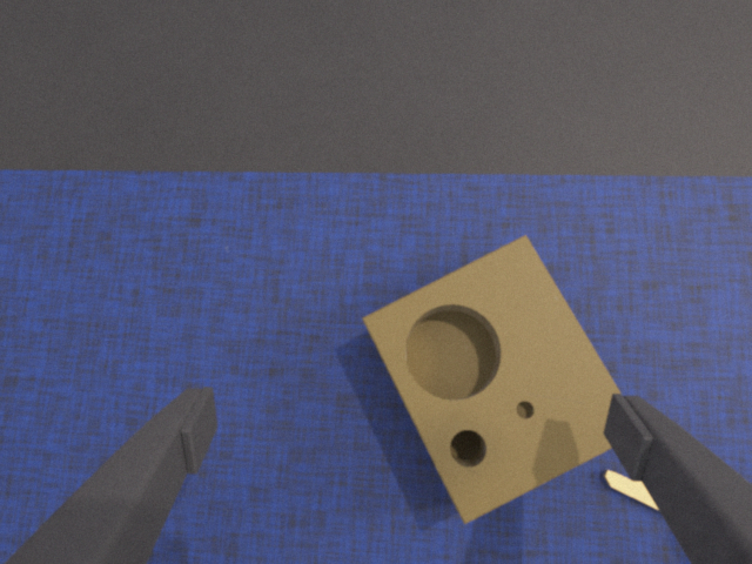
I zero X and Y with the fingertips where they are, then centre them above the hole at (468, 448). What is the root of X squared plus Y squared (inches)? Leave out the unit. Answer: 0.8
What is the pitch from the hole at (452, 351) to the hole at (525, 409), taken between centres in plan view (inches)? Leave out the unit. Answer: 1.1
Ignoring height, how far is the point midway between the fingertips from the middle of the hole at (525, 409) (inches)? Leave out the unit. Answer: 1.4
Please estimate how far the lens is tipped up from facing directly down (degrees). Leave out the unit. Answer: 13
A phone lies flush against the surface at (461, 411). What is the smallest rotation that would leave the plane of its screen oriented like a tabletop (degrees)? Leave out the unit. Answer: 0
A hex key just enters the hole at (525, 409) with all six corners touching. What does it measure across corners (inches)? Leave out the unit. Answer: 0.2
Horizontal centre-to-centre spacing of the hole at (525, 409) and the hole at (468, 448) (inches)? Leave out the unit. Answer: 0.8
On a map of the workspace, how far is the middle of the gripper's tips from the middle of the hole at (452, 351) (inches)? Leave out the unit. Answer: 0.8
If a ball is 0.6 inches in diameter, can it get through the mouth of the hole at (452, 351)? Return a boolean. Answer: true
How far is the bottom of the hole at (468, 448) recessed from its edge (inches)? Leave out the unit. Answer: 0.7
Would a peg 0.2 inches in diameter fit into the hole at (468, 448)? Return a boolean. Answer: true
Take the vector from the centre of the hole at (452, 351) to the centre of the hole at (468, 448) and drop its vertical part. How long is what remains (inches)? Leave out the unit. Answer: 1.2
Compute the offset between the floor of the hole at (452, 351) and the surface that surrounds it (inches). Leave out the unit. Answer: 0.5
